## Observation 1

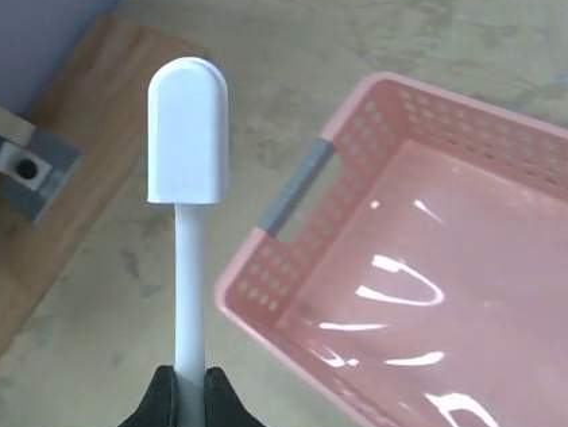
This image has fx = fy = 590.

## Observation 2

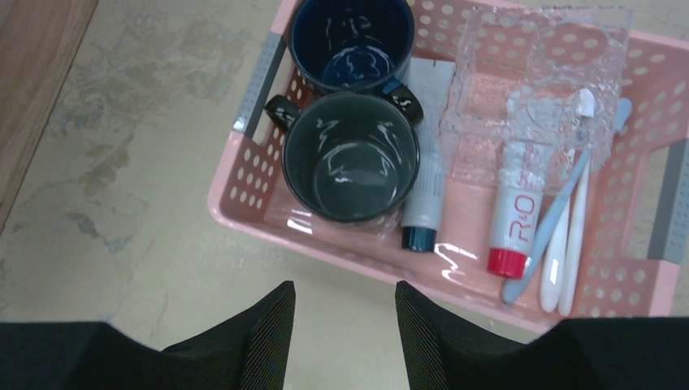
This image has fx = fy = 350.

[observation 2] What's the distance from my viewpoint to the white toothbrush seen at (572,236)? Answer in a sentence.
Its depth is about 284 millimeters.

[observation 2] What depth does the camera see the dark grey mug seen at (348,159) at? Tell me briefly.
Looks like 307 millimeters.

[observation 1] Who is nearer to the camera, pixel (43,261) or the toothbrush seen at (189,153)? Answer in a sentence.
The toothbrush seen at (189,153) is in front.

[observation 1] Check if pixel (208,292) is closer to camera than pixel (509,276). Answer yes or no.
No

